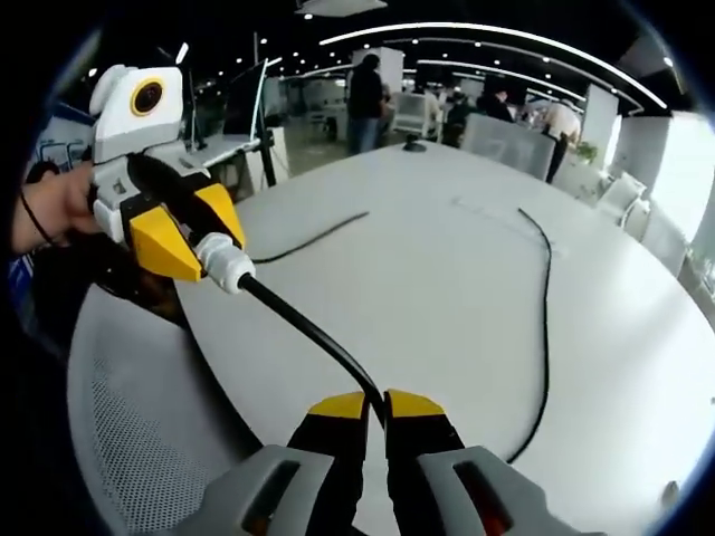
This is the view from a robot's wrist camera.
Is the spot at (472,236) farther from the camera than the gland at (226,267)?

Yes.

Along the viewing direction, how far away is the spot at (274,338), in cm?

Approximately 27.4 cm.

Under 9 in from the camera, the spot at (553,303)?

No.

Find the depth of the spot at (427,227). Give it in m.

Approximately 0.449 m.

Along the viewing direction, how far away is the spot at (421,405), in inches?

Approximately 3.4 in.

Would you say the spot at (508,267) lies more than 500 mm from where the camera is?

No.

